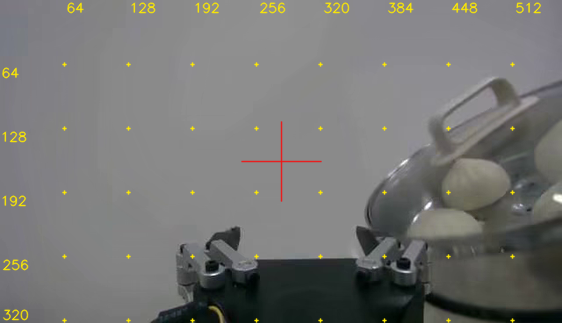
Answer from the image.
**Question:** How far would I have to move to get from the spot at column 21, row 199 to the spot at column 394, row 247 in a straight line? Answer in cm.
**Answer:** 78.7

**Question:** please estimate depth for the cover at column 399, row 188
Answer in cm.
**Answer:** 39.4

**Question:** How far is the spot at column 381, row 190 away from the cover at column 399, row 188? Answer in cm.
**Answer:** 2.4

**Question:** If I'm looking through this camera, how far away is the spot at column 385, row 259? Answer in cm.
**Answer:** 17.2

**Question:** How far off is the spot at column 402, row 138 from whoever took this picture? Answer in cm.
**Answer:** 63.3

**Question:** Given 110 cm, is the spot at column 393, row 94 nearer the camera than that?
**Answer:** Yes.

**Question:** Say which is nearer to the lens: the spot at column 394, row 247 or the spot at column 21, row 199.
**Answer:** spot at column 394, row 247

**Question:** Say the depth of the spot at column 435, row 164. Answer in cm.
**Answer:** 38.7

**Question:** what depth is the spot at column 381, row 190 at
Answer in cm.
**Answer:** 39.8

